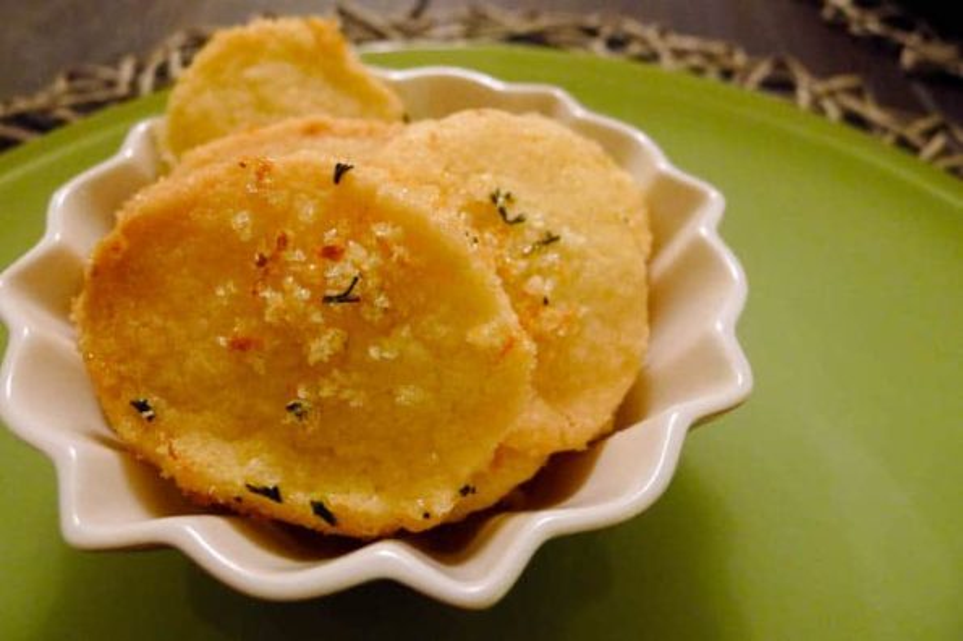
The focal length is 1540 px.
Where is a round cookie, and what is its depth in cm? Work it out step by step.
Position in the image: (305, 345)
Edge pixels: (88, 271), (515, 420)
Size in the image = sqrt((515 - 88)**2 + (420 - 271)**2) = 452 px
True size ~ 5.9 cm
Depth = focal length * true size / size in the image = 1540 * 5.9 / 452 = 20.1 cm
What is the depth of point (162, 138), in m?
0.258
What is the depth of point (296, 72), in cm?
25.7
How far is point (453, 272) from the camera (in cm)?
19.8
